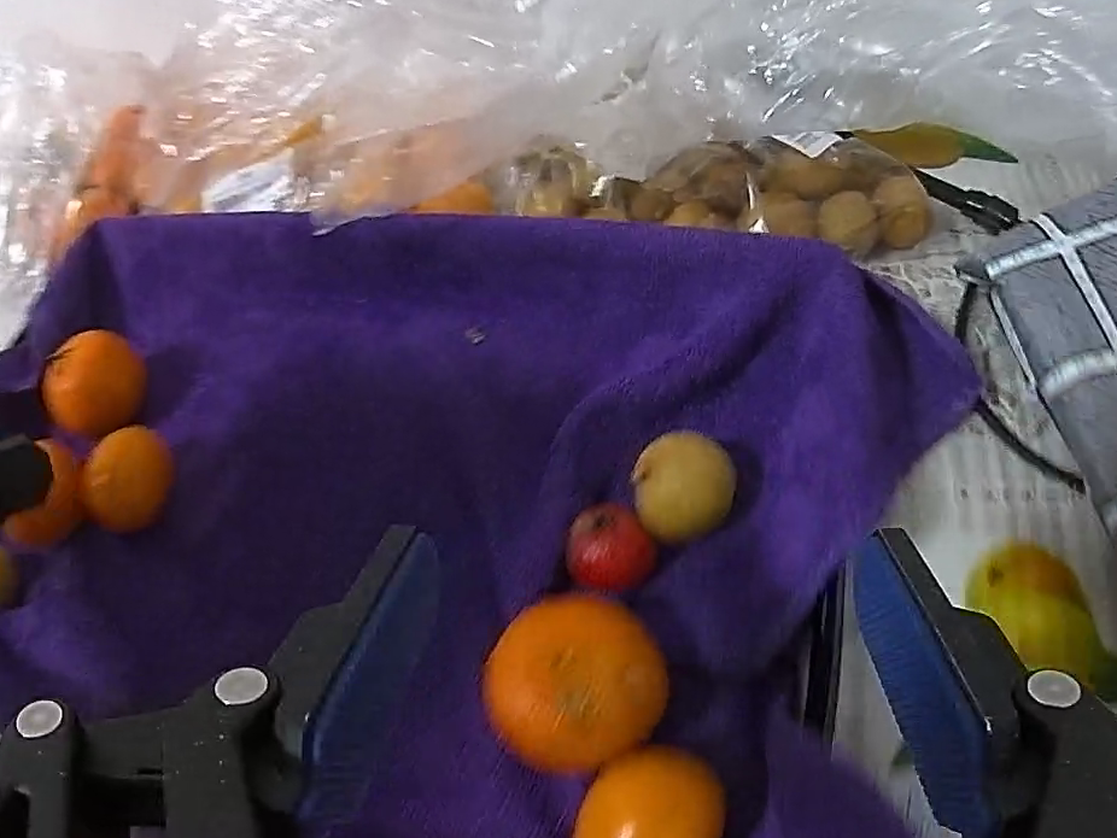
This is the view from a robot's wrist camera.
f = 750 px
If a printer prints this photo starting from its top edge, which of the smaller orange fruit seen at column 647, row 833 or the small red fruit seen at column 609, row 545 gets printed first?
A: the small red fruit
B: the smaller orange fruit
A
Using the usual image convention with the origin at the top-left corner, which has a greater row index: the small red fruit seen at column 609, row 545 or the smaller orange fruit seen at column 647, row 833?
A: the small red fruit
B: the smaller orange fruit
B
